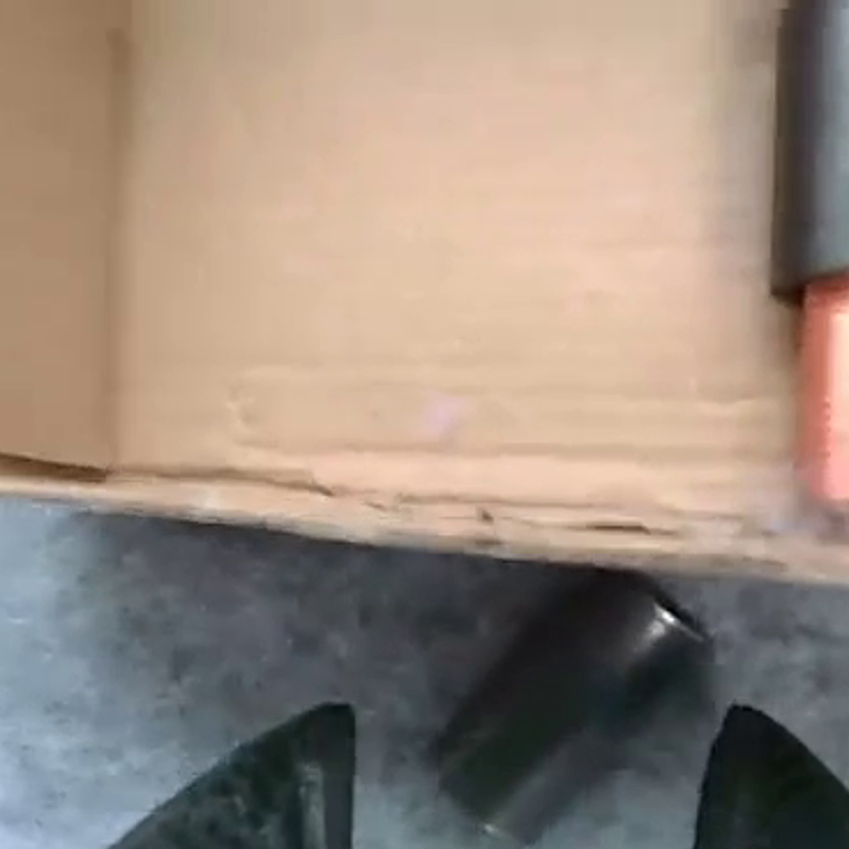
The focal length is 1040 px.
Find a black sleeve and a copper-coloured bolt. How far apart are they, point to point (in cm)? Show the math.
Black sleeve: at (575, 688), depth ~ 13.7 cm
Copper-coloured bolt: at (843, 370), depth ~ 12.5 cm
Difference in the image plane ~ 5.1 cm
Depth difference = 13.7 - 12.5 = 1.2 cm
Distance = sqrt(difference in the image plane**2 + depth difference**2) = sqrt(5.1**2 + 1.2**2) = 5.2 cm
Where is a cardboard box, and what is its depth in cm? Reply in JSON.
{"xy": [432, 441], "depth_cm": 14.8}
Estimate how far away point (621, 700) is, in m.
0.14
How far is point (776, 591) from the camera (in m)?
0.14
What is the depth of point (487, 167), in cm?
14.6
